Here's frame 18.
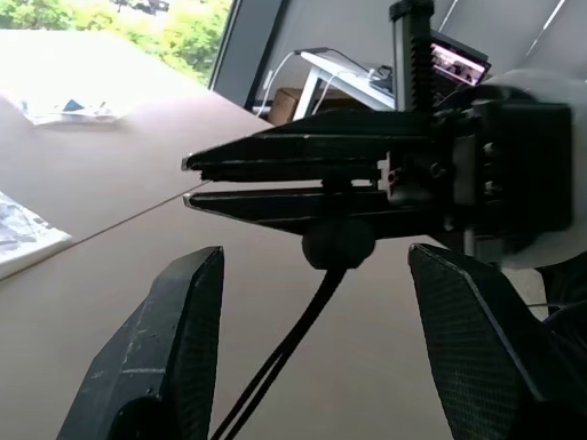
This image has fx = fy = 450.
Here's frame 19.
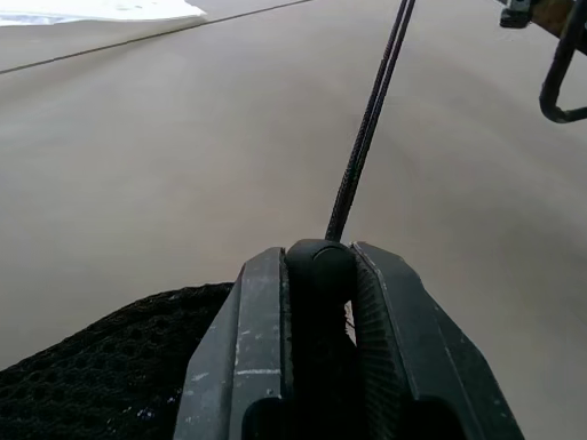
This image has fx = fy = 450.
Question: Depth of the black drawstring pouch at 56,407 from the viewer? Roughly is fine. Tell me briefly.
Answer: 7 centimeters, roughly.

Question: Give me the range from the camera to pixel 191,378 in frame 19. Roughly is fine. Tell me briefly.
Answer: 6 centimeters, roughly.

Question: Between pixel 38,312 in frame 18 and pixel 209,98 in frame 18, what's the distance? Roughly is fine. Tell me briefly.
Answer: ~47 centimeters

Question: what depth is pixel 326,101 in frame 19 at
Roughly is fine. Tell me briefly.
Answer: 26 centimeters, roughly.

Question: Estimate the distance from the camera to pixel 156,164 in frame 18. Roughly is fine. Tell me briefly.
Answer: Roughly 45 centimeters.

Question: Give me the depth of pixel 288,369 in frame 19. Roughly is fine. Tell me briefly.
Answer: About 6 centimeters.

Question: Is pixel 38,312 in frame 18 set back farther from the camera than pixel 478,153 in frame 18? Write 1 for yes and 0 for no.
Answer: 1

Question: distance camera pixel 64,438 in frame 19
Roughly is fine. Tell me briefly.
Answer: That's 7 centimeters.

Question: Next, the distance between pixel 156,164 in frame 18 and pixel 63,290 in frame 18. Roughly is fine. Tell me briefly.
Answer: Estimated: 20 centimeters.

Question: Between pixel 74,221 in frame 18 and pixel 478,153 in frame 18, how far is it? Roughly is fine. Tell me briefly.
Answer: Approximately 30 centimeters.

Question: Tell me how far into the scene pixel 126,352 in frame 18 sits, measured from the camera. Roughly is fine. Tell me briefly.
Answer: Close to 6 centimeters.

